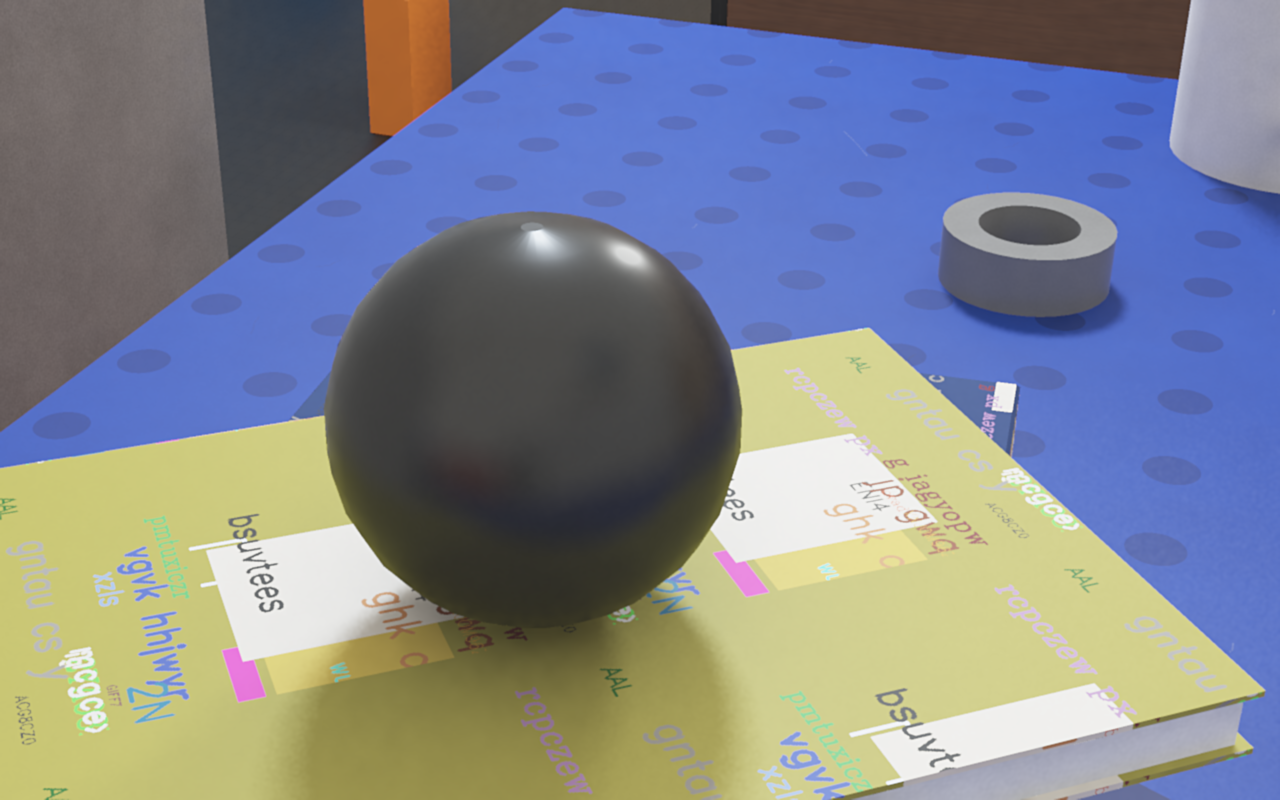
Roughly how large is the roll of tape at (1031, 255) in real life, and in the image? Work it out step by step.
Actual size ≈ 5.3 cm
Opposite edges: (940, 246), (1112, 263)
Apparent size = sqrt((1112 - 940)^2 + (263 - 246)^2) = 173 px
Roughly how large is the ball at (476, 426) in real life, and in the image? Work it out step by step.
Actual size ≈ 5.5 cm
Opposite edges: (327, 448), (739, 389)
Apparent size = sqrt((739 - 327)^2 + (448 - 389)^2) = 416 px
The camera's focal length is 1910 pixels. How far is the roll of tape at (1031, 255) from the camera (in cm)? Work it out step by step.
Distance = focal length * actual size / apparent size = 1910 * 5.3 / 173 = 58.5 cm
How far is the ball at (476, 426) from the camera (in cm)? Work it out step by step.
Distance = focal length * actual size / apparent size = 1910 * 5.5 / 416 = 25.3 cm
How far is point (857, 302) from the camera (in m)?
0.592
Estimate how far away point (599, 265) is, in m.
0.243
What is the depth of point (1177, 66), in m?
1.088
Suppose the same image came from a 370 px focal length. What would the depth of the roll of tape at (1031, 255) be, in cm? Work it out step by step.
Distance = focal length * actual size / apparent size = 370 * 5.3 / 173 = 11.3 cm
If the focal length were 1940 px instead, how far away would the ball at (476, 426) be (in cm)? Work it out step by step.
Distance = focal length * actual size / apparent size = 1940 * 5.5 / 416 = 25.6 cm
